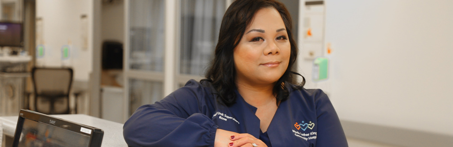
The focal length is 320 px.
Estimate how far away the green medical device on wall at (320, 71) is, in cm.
255.5
